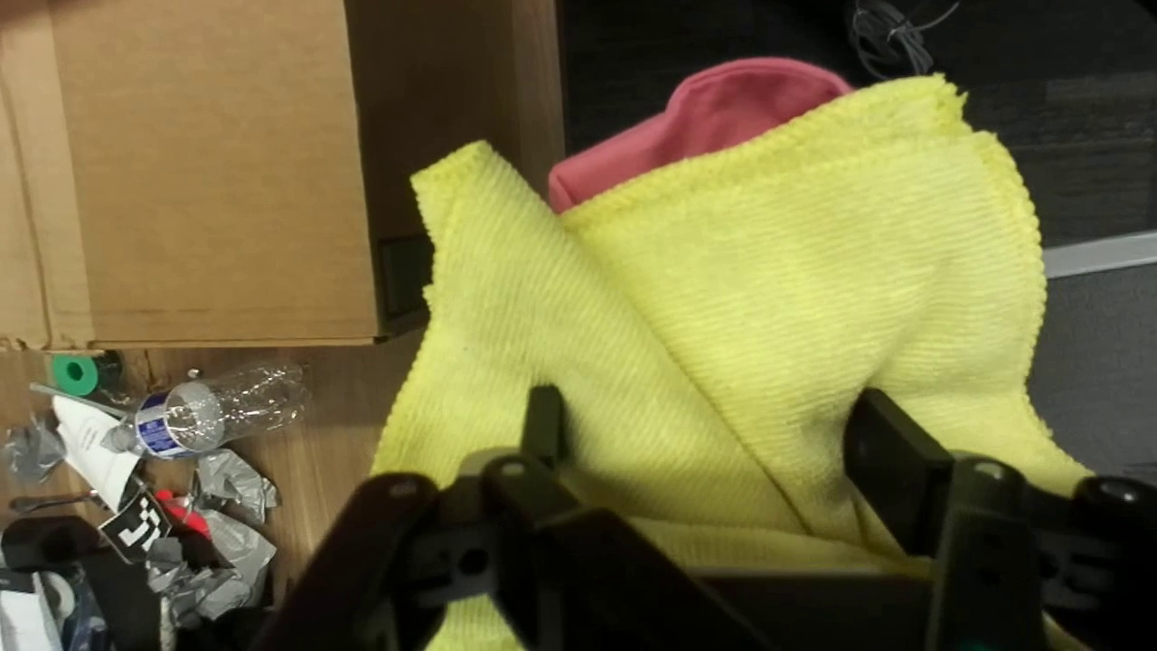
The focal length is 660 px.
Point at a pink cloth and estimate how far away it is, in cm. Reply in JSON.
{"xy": [748, 93], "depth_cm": 17.7}
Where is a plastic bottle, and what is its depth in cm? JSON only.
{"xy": [235, 405], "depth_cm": 62.2}
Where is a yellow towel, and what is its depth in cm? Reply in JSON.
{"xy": [809, 268], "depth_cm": 15.0}
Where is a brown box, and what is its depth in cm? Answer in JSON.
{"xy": [227, 125], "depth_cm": 29.9}
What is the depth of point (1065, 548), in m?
0.111
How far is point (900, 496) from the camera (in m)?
0.135
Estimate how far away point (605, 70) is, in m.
1.210
